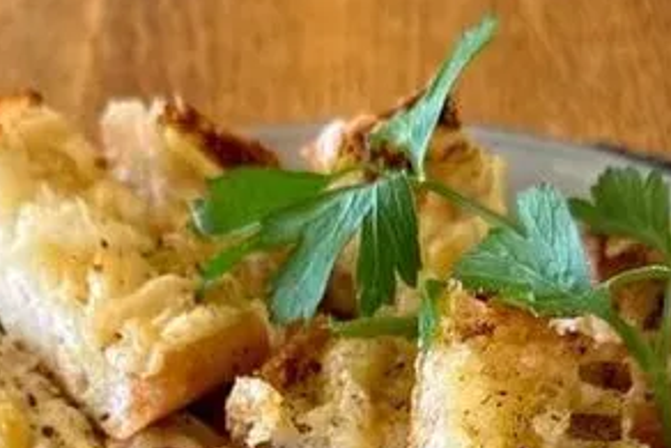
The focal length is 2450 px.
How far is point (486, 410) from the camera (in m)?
0.414
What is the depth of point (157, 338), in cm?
45.7
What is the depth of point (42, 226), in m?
0.474
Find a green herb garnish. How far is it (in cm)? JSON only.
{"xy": [341, 210], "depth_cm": 44.1}
